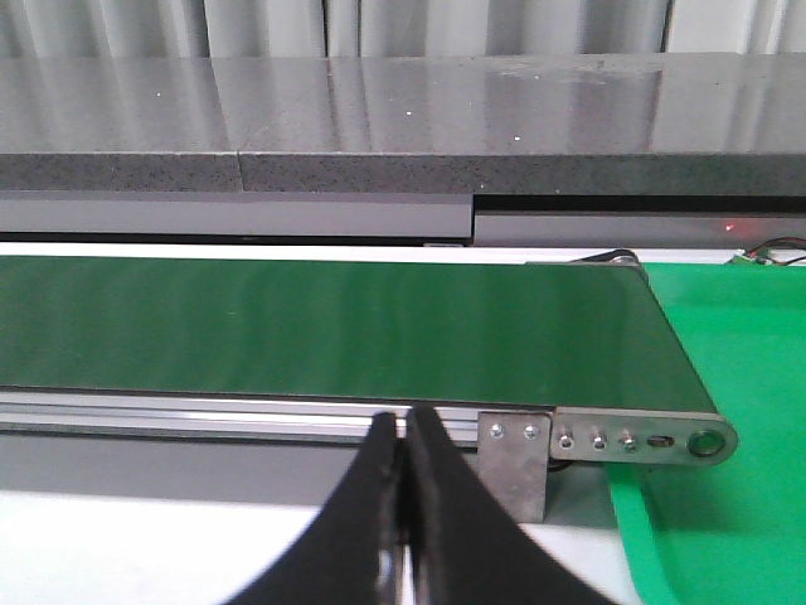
### If this photo were printed and then turned round through a full circle, which side would the green tray @ 714,535 be on, left or right?
Right

### Suppose the image is cut down the middle and the two halves trade places. Would the part of the green tray @ 714,535 then sit in the right-hand half?
No

